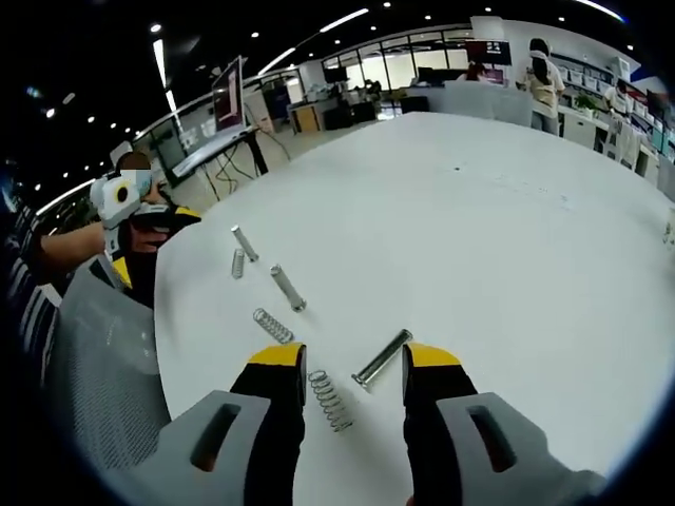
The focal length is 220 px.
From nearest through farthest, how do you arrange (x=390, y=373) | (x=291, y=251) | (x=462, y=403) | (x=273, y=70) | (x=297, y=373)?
(x=462, y=403)
(x=297, y=373)
(x=390, y=373)
(x=291, y=251)
(x=273, y=70)

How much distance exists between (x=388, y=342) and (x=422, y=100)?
4.61 metres

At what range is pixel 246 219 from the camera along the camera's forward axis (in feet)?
1.36

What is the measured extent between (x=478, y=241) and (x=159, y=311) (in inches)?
19.07

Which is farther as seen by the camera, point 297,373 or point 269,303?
point 269,303

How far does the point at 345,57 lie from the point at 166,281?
6.24 m

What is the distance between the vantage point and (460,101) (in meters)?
0.82

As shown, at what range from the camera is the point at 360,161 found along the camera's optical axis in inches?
19.60

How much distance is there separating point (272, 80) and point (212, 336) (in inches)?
244.16

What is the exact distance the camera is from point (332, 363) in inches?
6.60

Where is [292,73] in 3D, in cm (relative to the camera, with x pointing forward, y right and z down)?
(434.8, -140.8, -456.9)

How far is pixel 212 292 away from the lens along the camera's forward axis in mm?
271

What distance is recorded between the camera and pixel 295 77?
14.462ft

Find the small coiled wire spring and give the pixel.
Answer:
(329, 401)

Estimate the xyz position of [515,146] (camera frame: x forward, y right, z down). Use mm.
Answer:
(440, 467, -287)

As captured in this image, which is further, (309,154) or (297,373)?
(309,154)

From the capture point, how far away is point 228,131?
61.4 centimetres

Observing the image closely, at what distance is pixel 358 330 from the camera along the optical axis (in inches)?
7.35
